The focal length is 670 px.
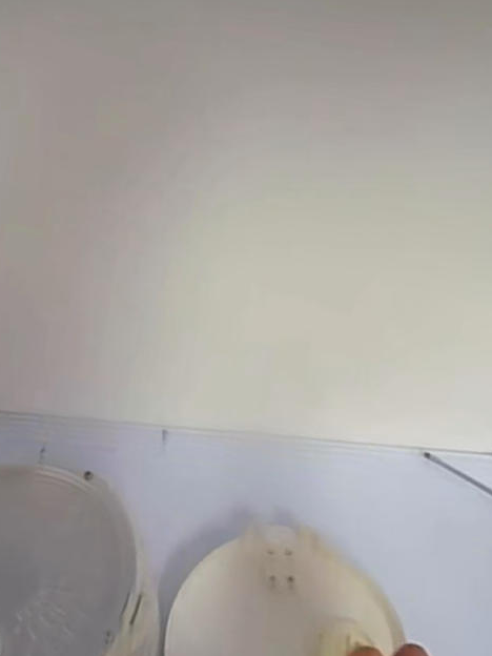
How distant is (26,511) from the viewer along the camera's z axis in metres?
0.491

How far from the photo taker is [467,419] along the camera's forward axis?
794mm

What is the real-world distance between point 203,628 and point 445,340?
425 mm

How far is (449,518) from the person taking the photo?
2.489 ft

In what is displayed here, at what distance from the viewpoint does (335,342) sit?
0.810m

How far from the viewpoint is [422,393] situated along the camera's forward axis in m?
0.804

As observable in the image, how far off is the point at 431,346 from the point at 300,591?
33.4 cm

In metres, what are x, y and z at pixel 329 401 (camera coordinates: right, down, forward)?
(0.102, 0.092, 0.823)

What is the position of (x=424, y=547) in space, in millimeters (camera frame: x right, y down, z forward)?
(204, 253, 764)

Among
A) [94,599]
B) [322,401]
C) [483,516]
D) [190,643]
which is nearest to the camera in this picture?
[94,599]

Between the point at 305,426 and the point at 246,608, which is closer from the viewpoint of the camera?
the point at 246,608

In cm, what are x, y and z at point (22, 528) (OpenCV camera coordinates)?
(-16.5, 14.9, 48.6)

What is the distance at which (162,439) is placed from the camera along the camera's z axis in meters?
0.778

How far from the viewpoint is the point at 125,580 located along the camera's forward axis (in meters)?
0.456

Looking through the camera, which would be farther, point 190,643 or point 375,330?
point 375,330

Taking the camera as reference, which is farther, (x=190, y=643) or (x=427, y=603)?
(x=427, y=603)

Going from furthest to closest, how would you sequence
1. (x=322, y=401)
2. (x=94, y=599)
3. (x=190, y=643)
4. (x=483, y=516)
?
1. (x=322, y=401)
2. (x=483, y=516)
3. (x=190, y=643)
4. (x=94, y=599)

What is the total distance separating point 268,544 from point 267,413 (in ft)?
0.690

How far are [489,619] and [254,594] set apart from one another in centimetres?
29.6

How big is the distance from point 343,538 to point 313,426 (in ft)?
0.455

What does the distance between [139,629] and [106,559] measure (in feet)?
0.170

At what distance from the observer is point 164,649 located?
55.8 centimetres

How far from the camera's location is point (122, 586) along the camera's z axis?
45.4 centimetres
